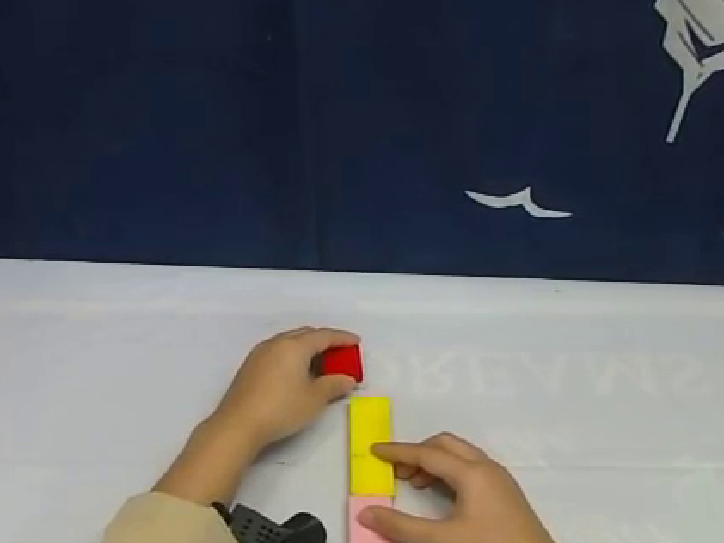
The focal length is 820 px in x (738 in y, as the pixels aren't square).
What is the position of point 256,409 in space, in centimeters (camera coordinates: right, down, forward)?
(-6.9, 10.1, 52.9)

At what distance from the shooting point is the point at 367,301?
701 millimetres

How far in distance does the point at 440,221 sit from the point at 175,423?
284mm

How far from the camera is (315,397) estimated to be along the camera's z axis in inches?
22.65

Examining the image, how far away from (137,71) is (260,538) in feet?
1.18

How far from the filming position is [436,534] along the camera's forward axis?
1.634 feet

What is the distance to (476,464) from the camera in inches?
20.67

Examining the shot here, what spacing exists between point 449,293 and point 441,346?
0.06 meters

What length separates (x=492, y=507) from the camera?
19.65 inches

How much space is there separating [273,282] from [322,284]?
0.04 metres

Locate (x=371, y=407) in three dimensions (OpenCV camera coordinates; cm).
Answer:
(0.6, 11.2, 60.5)

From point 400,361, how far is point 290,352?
12.7 cm

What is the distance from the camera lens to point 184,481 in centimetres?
48.5

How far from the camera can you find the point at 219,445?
50.6 cm

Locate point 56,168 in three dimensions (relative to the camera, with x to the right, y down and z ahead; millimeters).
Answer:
(-247, -92, 643)

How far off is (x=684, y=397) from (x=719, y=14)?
30.9 cm

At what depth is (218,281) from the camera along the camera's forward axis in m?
0.71

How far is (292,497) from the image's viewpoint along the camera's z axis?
1.797 ft
